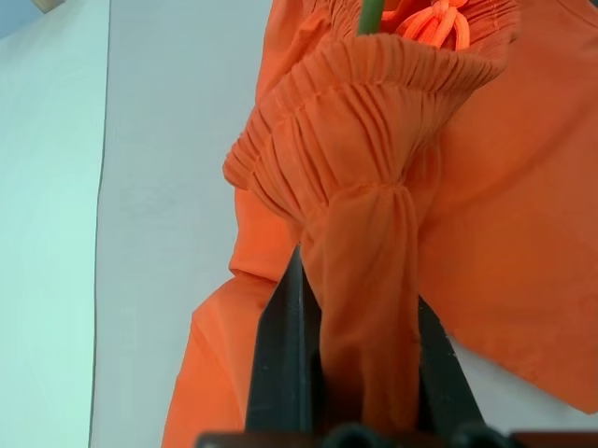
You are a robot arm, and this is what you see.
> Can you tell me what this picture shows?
A bright orange garment with a gathered, elastic-looking waistband and an orange drawstring is bunched up at a dark gripper above a pale surface.
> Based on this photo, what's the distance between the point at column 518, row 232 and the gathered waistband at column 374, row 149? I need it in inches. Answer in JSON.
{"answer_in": 5.8}
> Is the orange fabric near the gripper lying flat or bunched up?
Bunched up
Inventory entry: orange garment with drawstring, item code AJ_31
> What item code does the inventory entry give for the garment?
The item code given is AJ_31.
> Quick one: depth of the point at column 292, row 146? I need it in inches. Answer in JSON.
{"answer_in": 2.6}
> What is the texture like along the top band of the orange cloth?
The band is gathered into many small ribbed puckers.
